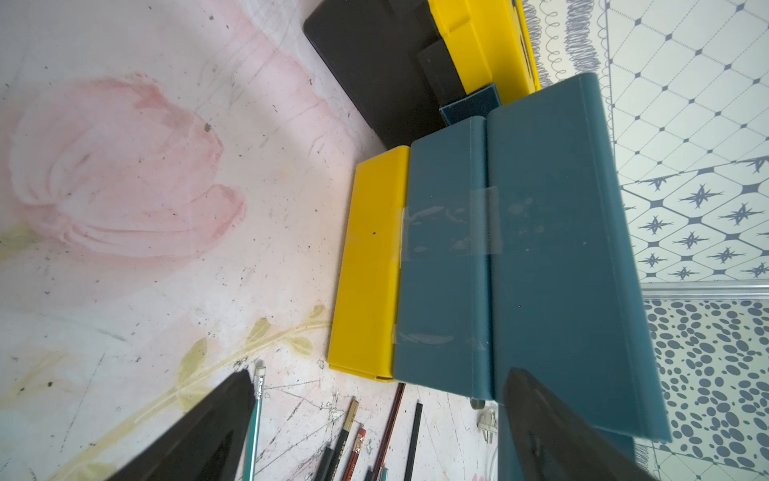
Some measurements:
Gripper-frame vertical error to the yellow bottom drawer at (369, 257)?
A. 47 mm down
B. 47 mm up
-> A
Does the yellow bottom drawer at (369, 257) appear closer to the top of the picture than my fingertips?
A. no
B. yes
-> B
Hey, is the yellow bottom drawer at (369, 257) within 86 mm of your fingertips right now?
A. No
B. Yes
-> A
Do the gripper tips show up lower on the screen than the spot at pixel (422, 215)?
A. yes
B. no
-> A
